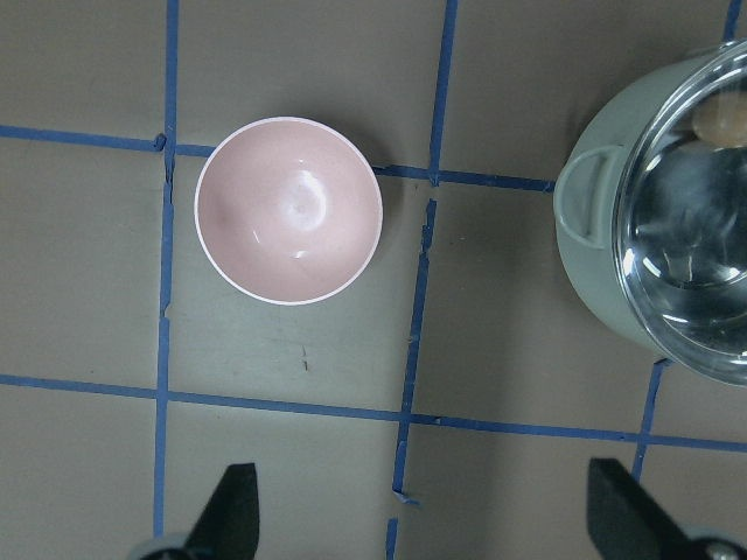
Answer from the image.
Hey, is the pink bowl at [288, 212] within 27 centimeters of your fingertips right now? no
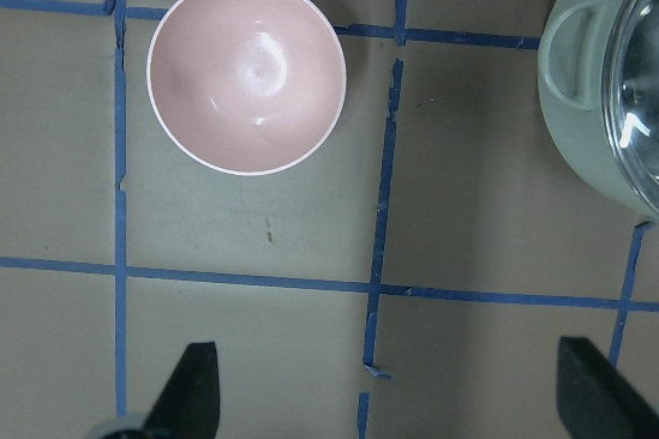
Hey, is the pink bowl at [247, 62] within 10 centimeters of your fingertips right now? no
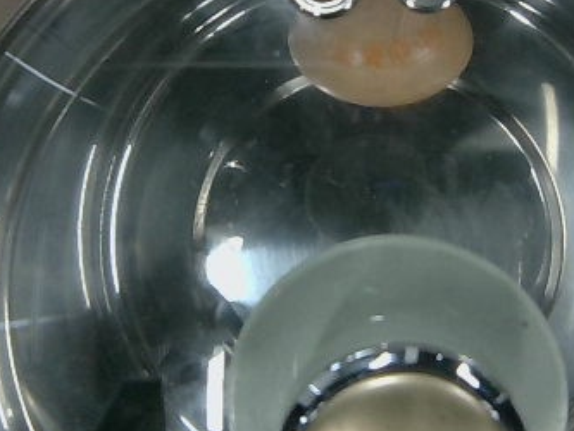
Hey, is the brown egg at [386, 54] within 20 centimeters of your fingertips right now? yes
